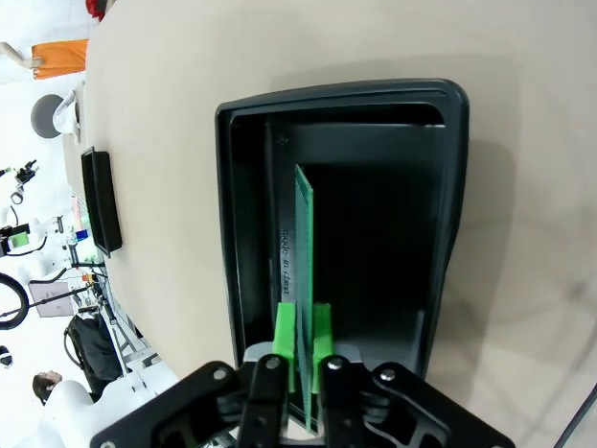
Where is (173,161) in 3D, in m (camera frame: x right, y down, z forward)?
(-0.120, -0.060, 0.311)

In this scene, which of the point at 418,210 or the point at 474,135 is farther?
the point at 418,210

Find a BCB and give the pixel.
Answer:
(304, 243)

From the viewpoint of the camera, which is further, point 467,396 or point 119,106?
point 119,106

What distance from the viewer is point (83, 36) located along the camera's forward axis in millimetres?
2410

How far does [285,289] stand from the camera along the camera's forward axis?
21.9 centimetres

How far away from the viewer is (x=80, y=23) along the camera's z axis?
2348mm

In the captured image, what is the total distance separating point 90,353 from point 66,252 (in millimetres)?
580

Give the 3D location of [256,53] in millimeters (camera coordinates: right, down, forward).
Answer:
(-26, -108, 197)

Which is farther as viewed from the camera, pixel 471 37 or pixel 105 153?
pixel 105 153

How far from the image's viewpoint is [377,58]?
14.0 centimetres

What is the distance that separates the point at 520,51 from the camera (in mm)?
95

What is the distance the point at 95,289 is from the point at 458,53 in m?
2.006

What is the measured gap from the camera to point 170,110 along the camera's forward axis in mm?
299

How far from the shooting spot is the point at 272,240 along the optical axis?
0.707 ft

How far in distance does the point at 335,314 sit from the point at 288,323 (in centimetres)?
6.0

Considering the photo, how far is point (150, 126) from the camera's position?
0.341m

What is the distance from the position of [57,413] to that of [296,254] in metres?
0.756
